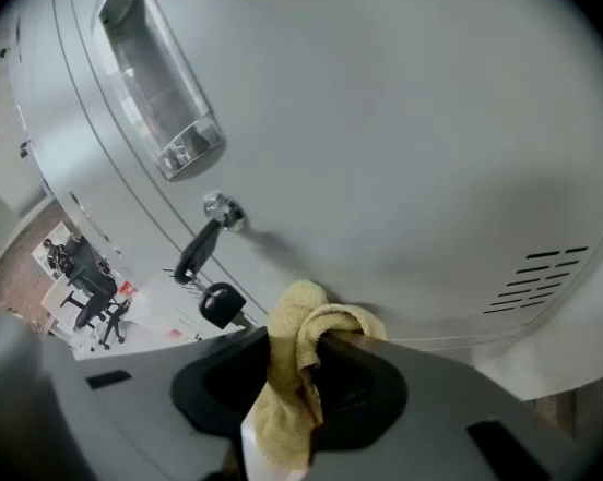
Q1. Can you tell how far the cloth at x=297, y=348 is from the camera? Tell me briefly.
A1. The cloth at x=297, y=348 sits about 3.2 in away.

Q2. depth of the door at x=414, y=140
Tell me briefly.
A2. It's 1.4 in away.

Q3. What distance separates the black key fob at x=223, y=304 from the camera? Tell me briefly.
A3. It's 2.8 in away.

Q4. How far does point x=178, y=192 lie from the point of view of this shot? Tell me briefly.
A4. Looks like 2.7 in.

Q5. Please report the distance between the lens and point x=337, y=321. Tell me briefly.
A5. Around 3.4 in.

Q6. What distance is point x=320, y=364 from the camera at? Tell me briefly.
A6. Roughly 3.1 in.

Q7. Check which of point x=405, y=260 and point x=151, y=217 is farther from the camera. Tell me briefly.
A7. Point x=151, y=217, I'd say.

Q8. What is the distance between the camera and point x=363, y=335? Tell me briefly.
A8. 3.2 in or so.

